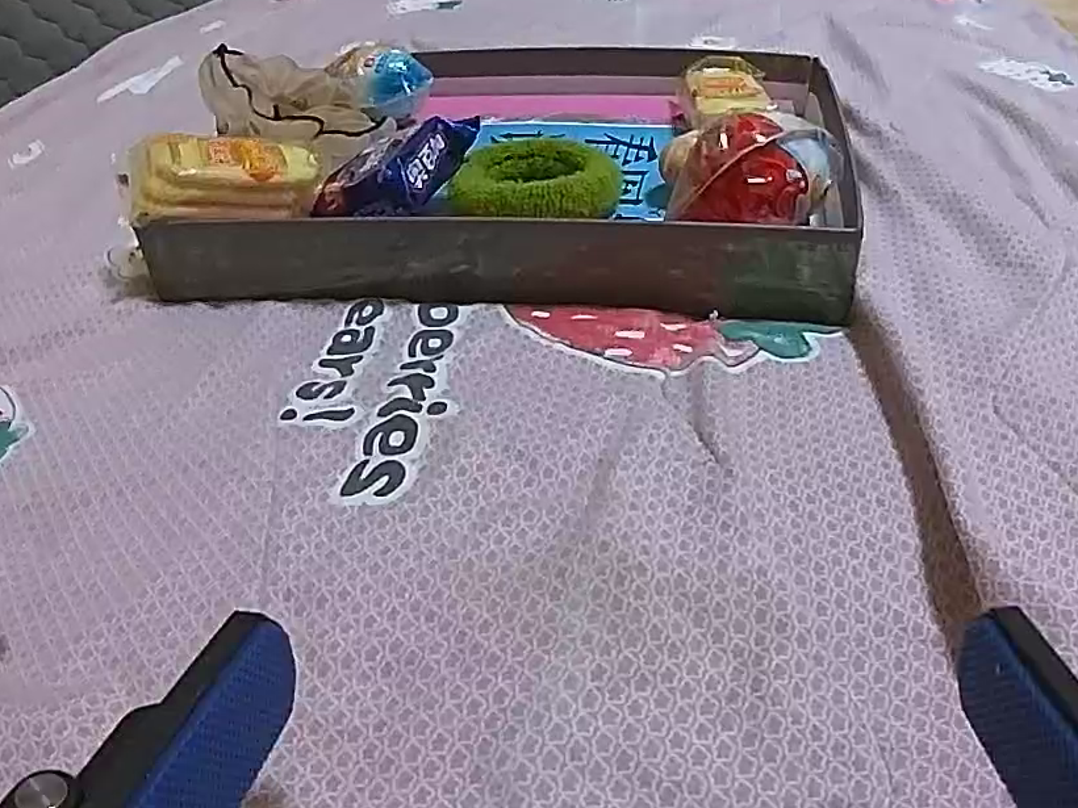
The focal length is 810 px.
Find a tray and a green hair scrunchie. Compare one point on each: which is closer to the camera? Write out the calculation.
Tray: at (562, 263), depth: about 28.4 cm
Green hair scrunchie: at (576, 185), depth: about 31.6 cm
Compare the depths: 28.4 < 31.6
Closer: tray
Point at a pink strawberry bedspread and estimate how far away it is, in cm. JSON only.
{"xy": [627, 802], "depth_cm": 13.3}
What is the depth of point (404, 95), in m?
0.409
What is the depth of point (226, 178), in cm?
30.5
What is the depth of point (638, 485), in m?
0.202
